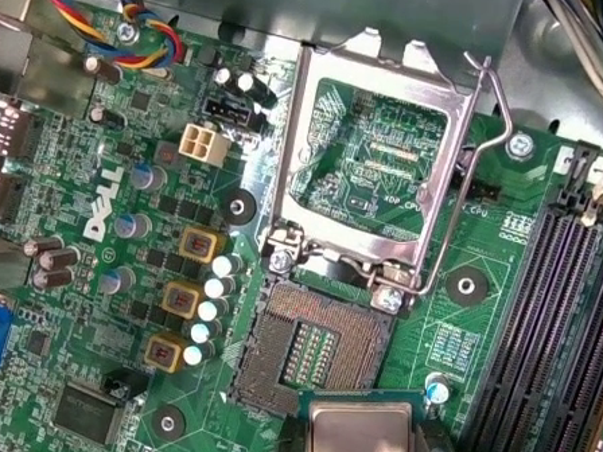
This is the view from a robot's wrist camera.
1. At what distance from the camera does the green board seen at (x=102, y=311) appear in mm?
185
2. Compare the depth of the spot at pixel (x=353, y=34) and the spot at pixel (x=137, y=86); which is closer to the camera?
spot at pixel (x=353, y=34)
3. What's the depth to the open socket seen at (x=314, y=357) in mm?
165
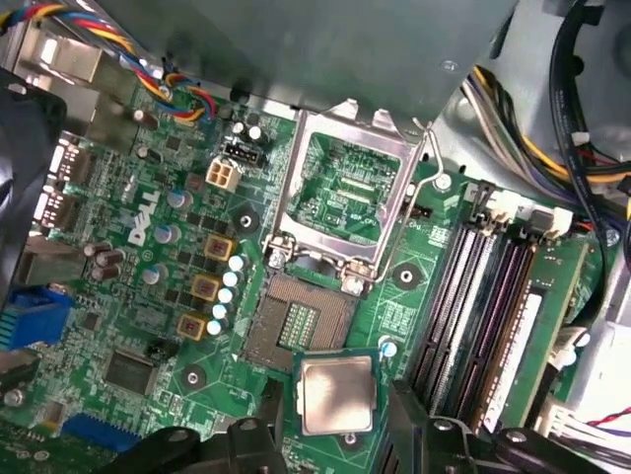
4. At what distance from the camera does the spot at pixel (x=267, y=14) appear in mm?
110
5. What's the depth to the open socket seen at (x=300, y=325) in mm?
173
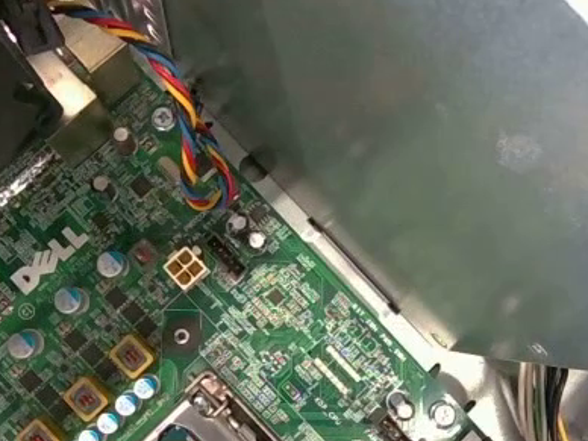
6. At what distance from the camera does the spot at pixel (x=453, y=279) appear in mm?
142
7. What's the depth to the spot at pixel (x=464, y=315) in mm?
155
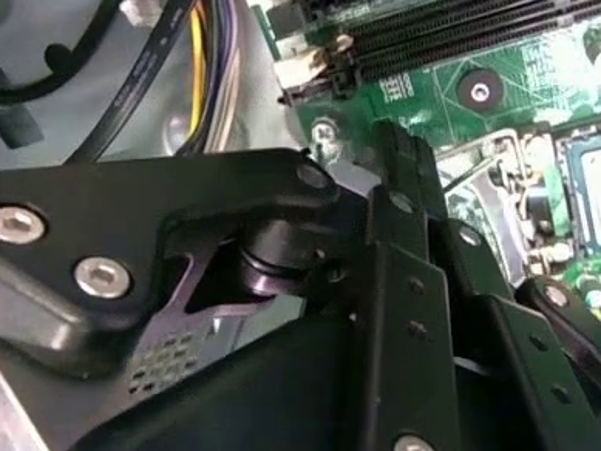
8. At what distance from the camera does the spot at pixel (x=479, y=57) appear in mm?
154
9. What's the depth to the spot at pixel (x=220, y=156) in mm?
106
